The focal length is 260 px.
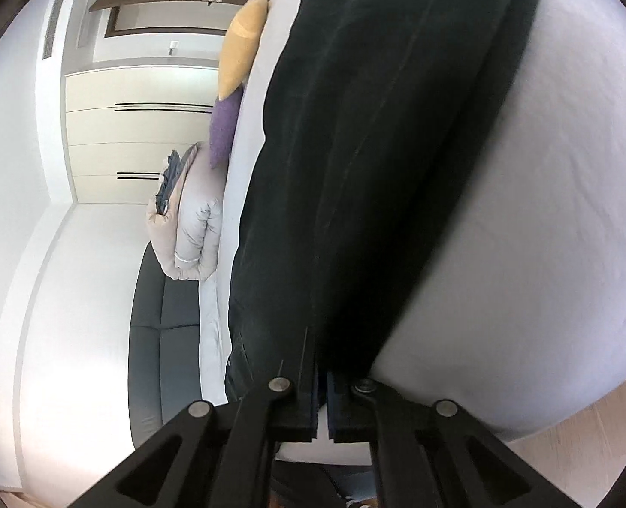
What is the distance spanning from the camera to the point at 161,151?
2286 mm

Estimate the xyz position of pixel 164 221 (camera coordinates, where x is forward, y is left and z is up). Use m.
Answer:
(1.144, 0.725, 0.163)

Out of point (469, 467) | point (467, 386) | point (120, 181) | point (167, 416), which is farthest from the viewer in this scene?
point (120, 181)

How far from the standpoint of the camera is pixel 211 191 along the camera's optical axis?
1.120m

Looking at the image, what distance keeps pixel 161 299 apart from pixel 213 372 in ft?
2.784

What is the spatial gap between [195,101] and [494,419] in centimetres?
281.1

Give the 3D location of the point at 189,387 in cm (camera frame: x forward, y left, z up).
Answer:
(134.4, 76.5, -80.9)

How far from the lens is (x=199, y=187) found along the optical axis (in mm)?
1130

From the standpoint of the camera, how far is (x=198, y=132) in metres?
2.297

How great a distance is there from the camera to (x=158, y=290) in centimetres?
172.5

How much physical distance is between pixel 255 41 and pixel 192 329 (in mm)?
1666

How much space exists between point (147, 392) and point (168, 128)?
2.318m

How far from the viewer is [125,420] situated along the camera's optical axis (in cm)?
113.2

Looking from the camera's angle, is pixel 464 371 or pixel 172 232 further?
pixel 172 232

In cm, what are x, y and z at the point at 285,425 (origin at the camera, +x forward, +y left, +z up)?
(6.8, 0.9, -5.2)

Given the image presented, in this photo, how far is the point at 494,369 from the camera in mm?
62

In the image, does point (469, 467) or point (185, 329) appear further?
point (185, 329)

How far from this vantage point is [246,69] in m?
0.769

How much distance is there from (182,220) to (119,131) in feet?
6.129

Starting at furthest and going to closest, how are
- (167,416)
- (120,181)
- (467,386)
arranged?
(120,181)
(167,416)
(467,386)

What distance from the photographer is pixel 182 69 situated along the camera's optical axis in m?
1.809

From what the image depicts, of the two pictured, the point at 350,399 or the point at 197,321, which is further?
the point at 197,321

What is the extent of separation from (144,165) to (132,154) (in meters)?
0.201
